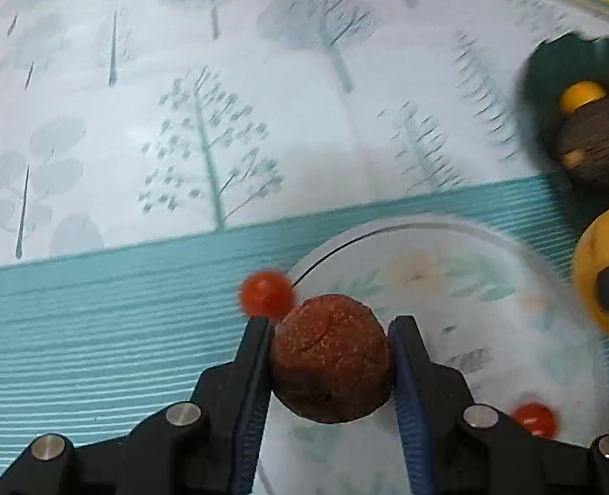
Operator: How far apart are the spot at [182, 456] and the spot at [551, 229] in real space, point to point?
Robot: 0.252 metres or so.
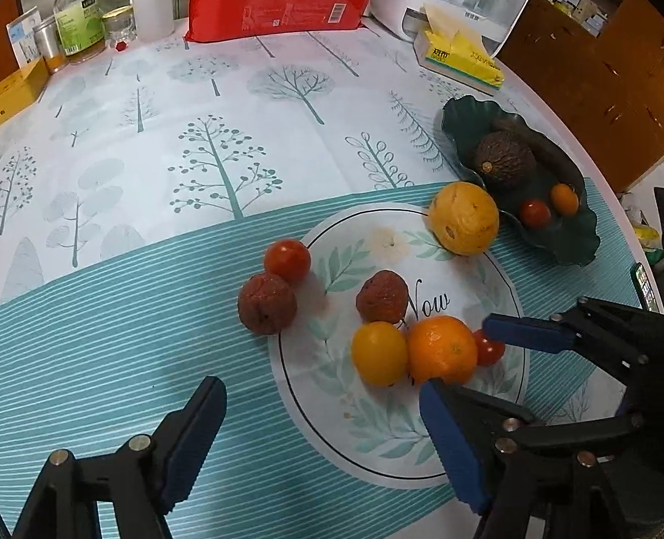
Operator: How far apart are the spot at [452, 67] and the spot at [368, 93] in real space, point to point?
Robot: 0.192 metres or so.
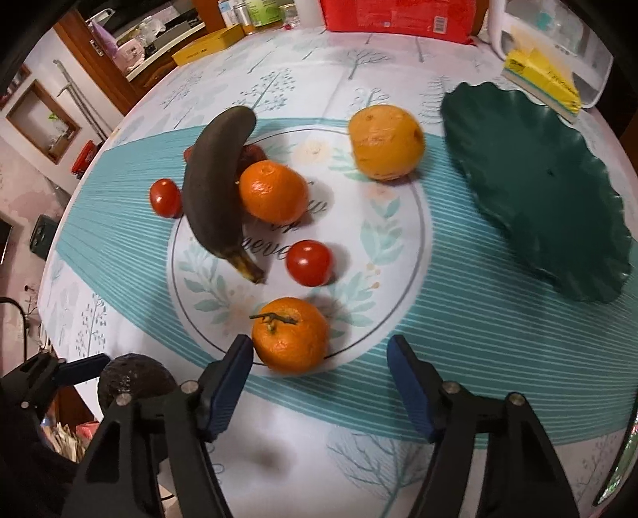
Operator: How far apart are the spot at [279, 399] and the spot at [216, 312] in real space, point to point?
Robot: 0.070 metres or so.
